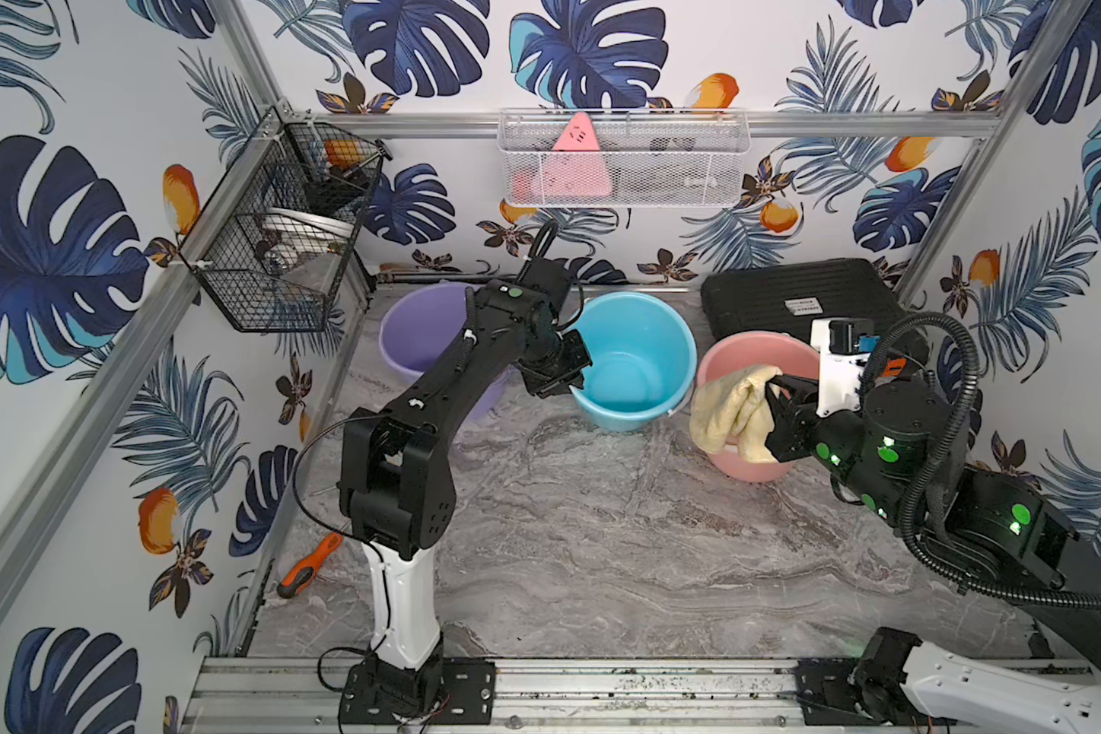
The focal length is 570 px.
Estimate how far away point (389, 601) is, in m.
0.587
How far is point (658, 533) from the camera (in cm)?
90.3
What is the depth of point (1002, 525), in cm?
42.1
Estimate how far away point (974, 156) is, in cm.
99.1
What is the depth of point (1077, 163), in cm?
80.4
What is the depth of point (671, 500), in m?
0.938
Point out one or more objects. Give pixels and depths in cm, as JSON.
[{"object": "pink triangular item", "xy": [574, 173], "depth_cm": 89.0}, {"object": "black wire basket", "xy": [268, 251], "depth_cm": 85.5}]
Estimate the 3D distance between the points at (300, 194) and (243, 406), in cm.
36.4
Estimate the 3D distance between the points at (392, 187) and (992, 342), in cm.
112.1
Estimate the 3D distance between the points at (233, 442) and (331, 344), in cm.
34.6
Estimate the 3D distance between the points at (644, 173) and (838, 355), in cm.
56.9
